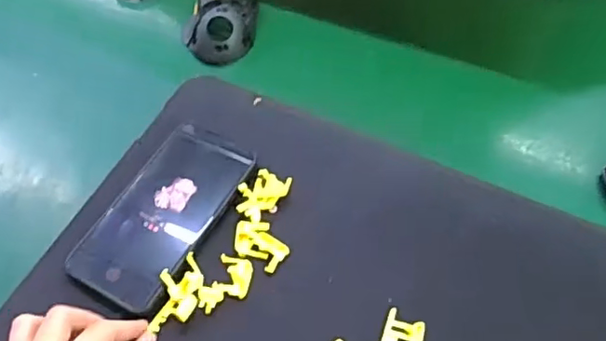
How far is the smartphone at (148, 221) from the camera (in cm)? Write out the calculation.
Edges: (212, 137), (99, 297)
Real size across the view ≈ 15.5 cm
Size in pixels = √((212 - 99)² + (297 - 137)²) = 196 px
Focal length ≈ 590 px
Distance = focal length × real size / size in pixels = 590 × 15.5 / 196 = 46.7 cm
